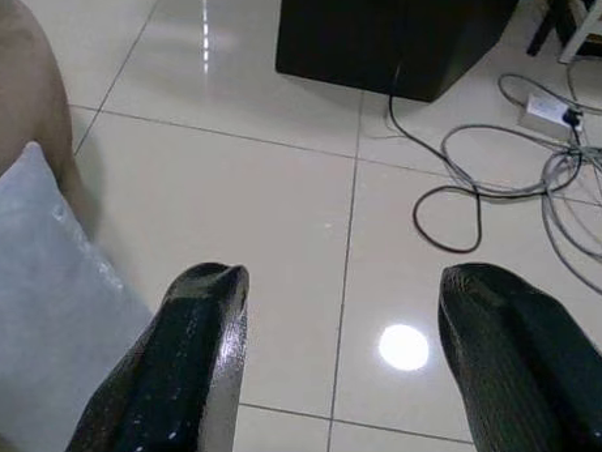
What's the z-distance of pixel (139, 241) from the camera, in inches? A rough figure will do. Answer in a sentence. The estimated depth of pixel (139, 241) from the camera is 36 in.
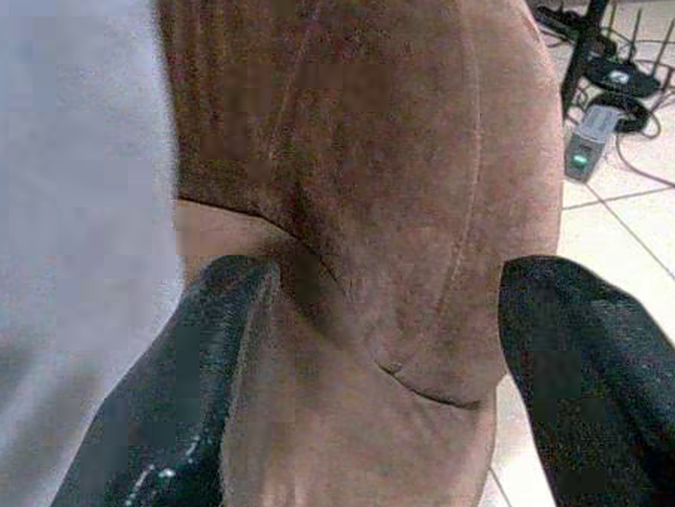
What's the z-distance of pixel (176, 364) from the camera, in inches? A rough figure will do. Answer in a sentence. The estimated depth of pixel (176, 364) from the camera is 3 in.
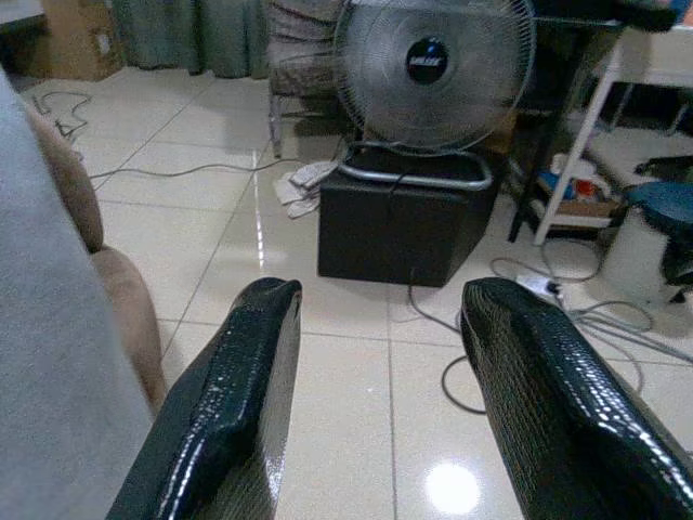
What's the z-distance of pixel (441, 458) from the camera, in inches? A rough figure will do. Answer in a sentence. The estimated depth of pixel (441, 458) from the camera is 35 in.
